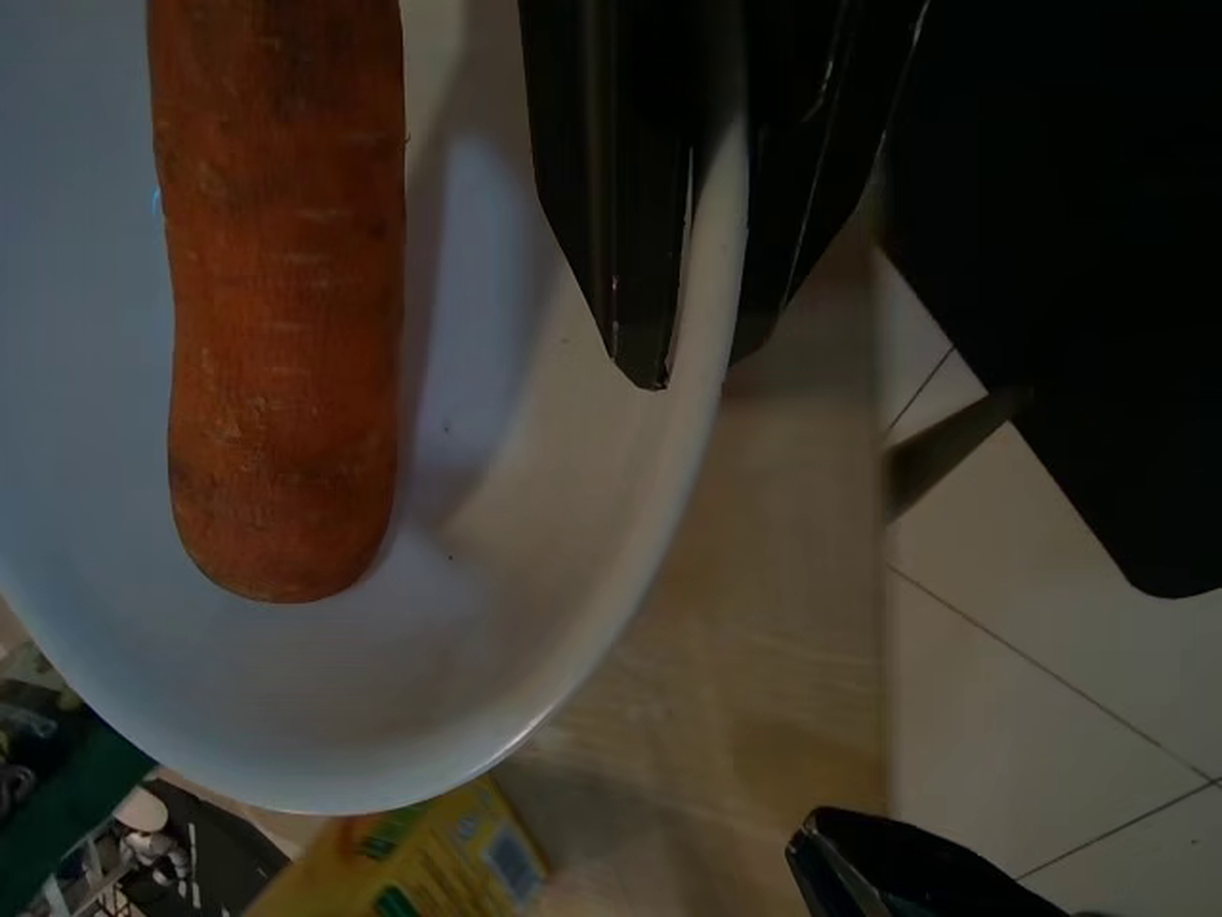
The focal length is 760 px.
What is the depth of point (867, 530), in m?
0.17
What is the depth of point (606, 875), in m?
0.33
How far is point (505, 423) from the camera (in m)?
0.13
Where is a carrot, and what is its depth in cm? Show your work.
Pixel: (283, 289)
Edges: (173, 303), (404, 295)
Size in the image = √((404 − 173)² + (303 − 295)²) = 231 px
True size ≈ 3.2 cm
Depth = focal length × true size ÷ size in the image = 760 × 3.2 ÷ 231 = 10.5 cm
